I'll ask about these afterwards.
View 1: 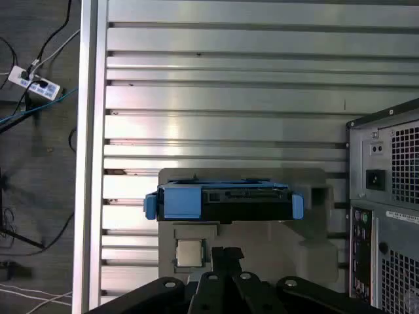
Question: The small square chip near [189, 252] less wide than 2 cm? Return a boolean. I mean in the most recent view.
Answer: false

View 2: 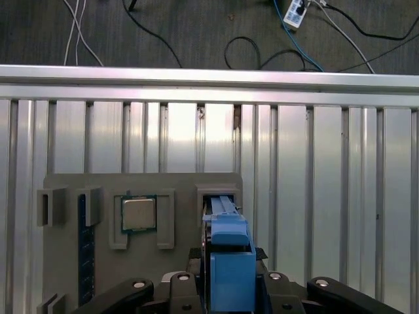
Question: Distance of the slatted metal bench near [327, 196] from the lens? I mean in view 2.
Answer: Depth: 28.4 cm.

